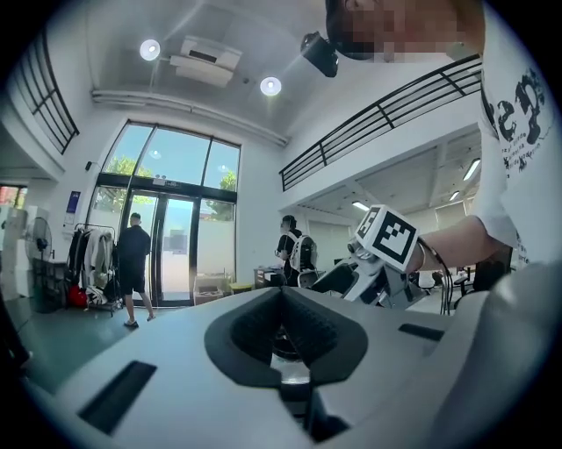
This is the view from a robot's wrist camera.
the surface at <173, 170> depth (from camera) - 301 cm
lens-to-surface at <182, 290> distance - 265 cm
depth of the surface at <167, 260> - 263 cm
the surface at <178, 131> camera distance - 316 cm
distance between the surface at <182, 290> and the surface at <178, 131> - 481 cm
the surface at <196, 267> distance to camera - 298 cm
the surface at <164, 224> distance from viewpoint - 275 cm
